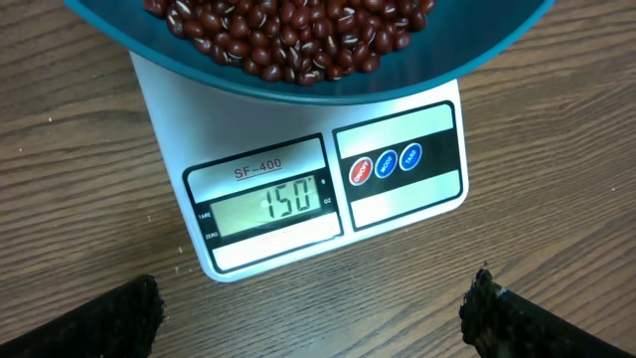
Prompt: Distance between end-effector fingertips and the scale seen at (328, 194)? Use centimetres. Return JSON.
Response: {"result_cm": 7.6}

